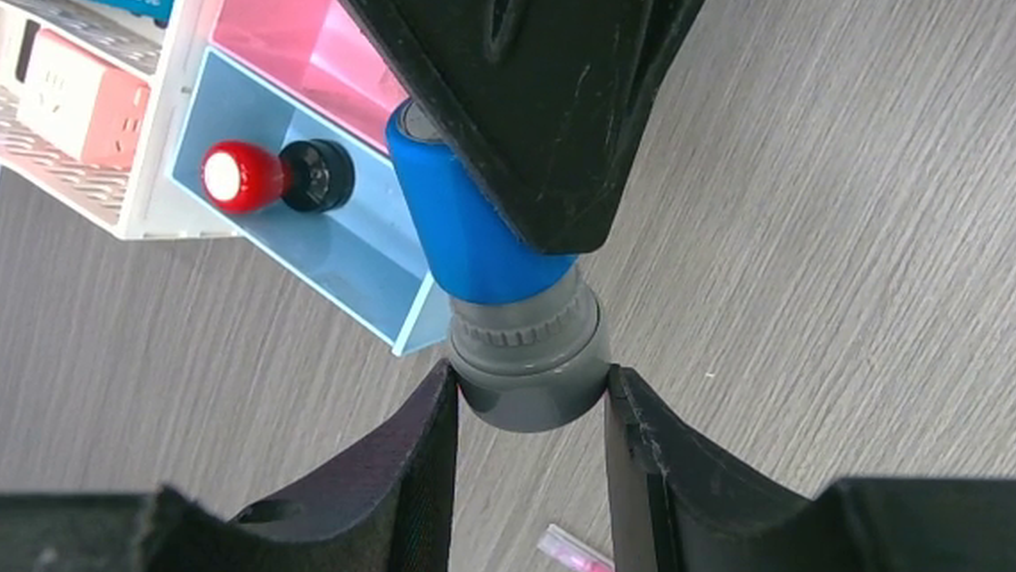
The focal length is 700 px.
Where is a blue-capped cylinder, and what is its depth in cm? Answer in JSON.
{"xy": [480, 262], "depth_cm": 11.7}
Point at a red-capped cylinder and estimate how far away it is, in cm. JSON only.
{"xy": [243, 177], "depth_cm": 33.3}
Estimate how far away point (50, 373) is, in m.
0.519
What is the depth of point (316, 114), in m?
0.319
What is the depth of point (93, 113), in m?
0.388
